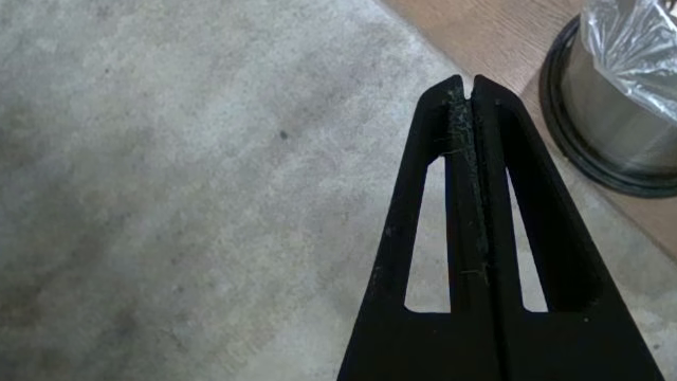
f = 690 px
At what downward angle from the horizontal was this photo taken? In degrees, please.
75 degrees
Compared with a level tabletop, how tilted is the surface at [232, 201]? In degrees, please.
1 degree
